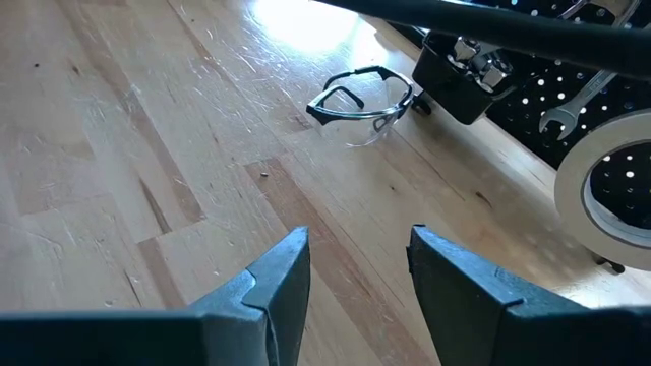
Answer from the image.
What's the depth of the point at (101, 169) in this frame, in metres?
roughly 0.214m

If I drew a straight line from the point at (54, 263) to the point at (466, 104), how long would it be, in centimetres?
roughly 33.2cm

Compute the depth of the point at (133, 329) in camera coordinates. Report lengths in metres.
roughly 0.035m

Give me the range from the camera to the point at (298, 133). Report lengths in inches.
roughly 12.0in

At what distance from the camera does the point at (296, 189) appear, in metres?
roughly 0.258m

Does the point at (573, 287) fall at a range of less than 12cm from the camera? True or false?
false

